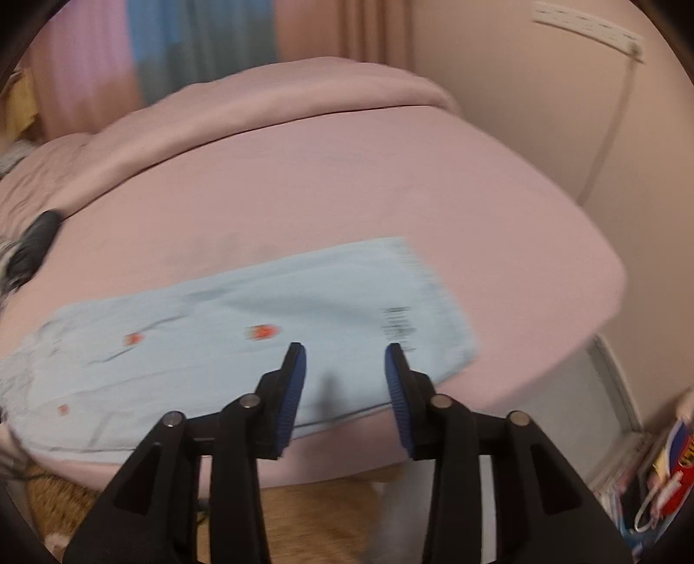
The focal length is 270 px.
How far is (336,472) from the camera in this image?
15.0cm

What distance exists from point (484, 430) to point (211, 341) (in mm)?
212

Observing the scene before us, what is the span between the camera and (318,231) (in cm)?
27.9

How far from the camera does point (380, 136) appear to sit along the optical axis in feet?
1.433

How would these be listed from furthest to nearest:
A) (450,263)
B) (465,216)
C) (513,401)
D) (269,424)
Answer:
1. (465,216)
2. (450,263)
3. (513,401)
4. (269,424)

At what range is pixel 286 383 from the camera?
0.090 metres

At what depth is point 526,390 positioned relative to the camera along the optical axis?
16.7cm

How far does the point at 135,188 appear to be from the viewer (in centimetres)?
43.7

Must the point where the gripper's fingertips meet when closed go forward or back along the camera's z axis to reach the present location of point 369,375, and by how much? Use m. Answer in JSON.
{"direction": "forward", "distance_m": 0.055}

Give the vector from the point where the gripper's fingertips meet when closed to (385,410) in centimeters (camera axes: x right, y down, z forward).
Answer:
(2.4, 5.0, 4.1)

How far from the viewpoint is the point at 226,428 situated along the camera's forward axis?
62mm

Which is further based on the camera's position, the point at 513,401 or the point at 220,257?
the point at 220,257

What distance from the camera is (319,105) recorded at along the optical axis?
0.526 meters

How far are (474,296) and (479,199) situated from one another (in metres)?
0.157

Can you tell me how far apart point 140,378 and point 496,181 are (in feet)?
1.641

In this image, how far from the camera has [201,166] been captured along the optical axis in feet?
1.425

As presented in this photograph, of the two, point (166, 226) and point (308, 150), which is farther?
point (308, 150)

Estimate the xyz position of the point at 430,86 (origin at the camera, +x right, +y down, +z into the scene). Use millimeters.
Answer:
(221, -542, 554)

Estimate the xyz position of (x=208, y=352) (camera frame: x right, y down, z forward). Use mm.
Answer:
(-118, 57, 198)

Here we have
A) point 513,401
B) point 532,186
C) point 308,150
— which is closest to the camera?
point 513,401

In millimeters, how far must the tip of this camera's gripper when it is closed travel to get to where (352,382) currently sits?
61

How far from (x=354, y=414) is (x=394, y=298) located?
0.328ft

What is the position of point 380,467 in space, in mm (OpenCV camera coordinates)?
(22, 125, 152)

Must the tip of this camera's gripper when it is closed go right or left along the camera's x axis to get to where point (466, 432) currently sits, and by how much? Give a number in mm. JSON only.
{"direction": "right", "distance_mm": 32}

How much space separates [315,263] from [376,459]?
0.177 metres

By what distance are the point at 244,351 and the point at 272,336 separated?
0.088 ft

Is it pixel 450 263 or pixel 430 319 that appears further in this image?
pixel 450 263
